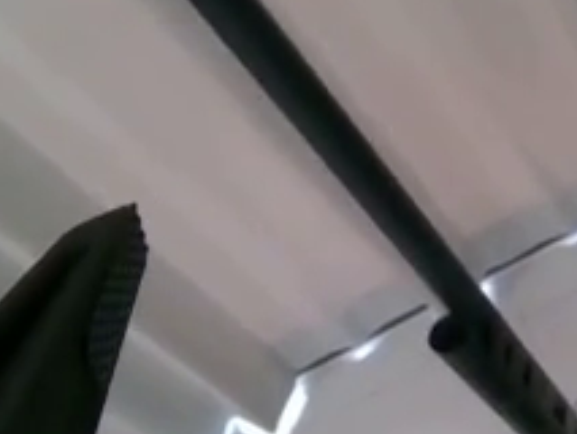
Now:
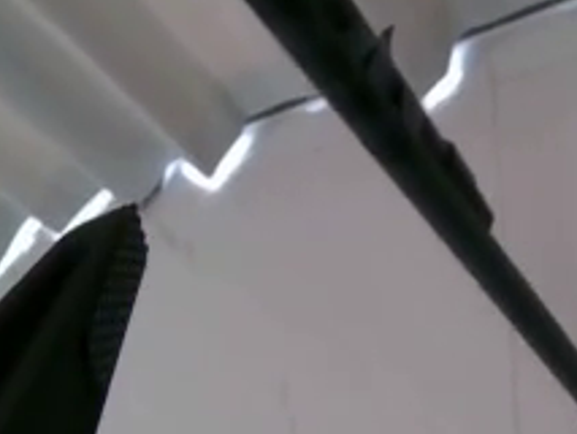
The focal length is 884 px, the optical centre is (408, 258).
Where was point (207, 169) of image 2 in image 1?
[268, 426]
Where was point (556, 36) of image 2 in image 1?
[569, 266]
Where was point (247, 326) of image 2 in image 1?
out of view
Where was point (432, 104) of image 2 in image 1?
hidden
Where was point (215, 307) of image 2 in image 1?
out of view
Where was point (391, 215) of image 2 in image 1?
out of view
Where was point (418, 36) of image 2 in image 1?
hidden
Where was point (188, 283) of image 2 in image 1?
out of view
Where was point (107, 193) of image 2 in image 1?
out of view
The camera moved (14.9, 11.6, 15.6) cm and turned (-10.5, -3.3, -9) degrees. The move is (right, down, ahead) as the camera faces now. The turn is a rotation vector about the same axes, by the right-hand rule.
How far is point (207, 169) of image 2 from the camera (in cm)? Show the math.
In image 1: (268, 426)
Lens distortion: small
Without the rotation = (268, 426) rotated by (10.5, 3.3, 9) degrees = (310, 243)
Shift in x = 310 − 207 = 103 px
Pixels from centre = 310 − 408 = -98 px
Depth = (focal length × move right − pixels from centre × move ahead) / shift = (884 × 14.9 − (-98) × 15.6) / 103 = (13171.6 − (-1528.8)) / 103 = 14700.4 / 103 = 142.7 cm
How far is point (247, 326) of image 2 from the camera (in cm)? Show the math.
In image 1: out of view, so can't triangulate
Depth by eye ≈ 122.9 cm
